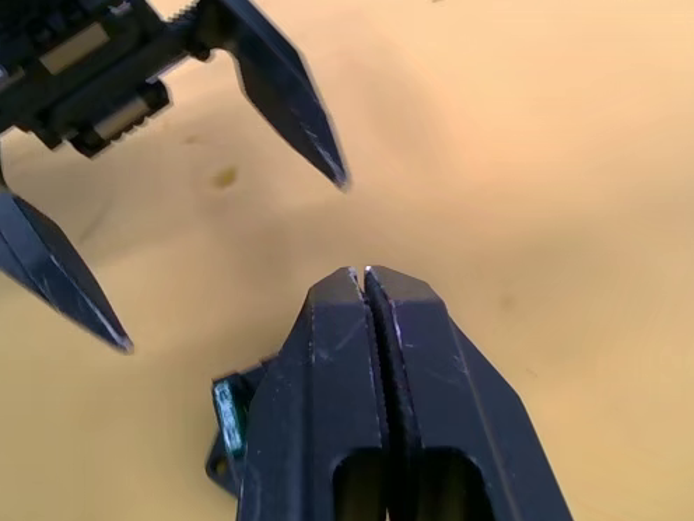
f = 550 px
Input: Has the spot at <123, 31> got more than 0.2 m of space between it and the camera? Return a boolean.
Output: false
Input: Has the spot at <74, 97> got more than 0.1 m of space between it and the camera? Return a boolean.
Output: true
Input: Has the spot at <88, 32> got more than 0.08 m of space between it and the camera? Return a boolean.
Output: true
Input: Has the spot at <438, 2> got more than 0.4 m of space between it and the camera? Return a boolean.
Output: false
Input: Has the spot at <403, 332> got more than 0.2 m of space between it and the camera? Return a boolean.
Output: false
